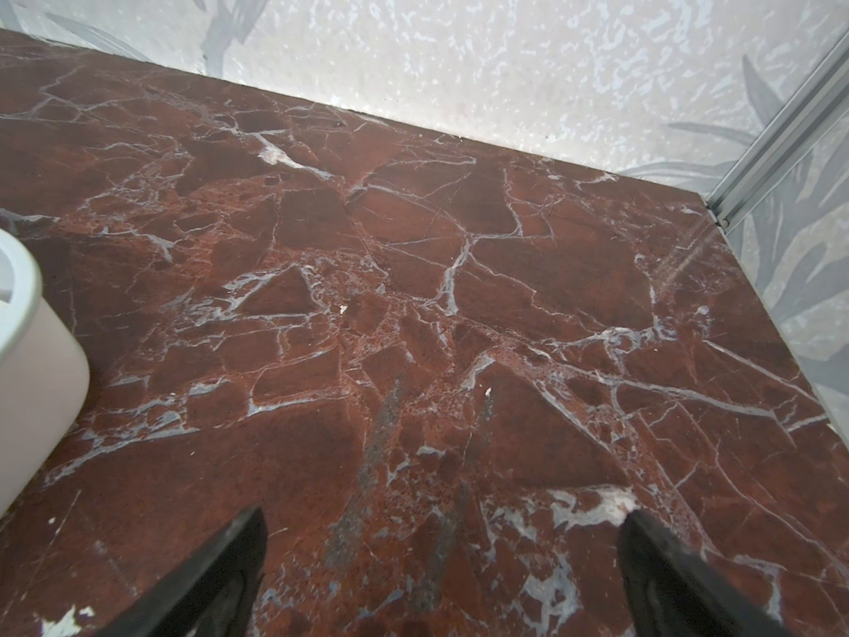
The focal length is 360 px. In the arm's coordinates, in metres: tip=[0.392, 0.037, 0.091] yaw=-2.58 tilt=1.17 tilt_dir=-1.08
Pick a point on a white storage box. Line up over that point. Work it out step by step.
White storage box: pixel (14, 394)
Where the gripper would land: (407, 570)
Offset right in the picture ≈ -0.149 m
Offset up in the picture ≈ 0.039 m
Picture right, in the arm's axes = (cos(yaw), sin(yaw)) = (cos(-2.58), sin(-2.58)) = (-0.846, -0.533)
Picture up, in the arm's axes = (-sin(yaw), cos(yaw)) = (0.533, -0.846)
Move = offset right · picture right + offset up · picture up = -0.149 · (-0.846, -0.533) + 0.039 · (0.533, -0.846) = (0.147, 0.046) m
New position = tip + move = (0.392, 0.037) + (0.147, 0.046) = (0.539, 0.083) m
Length of the move = √(0.147² + 0.046²) = 0.154 m
Lined up before the move (within 0.02 m)? 0.154 ≥ 0.02, so no
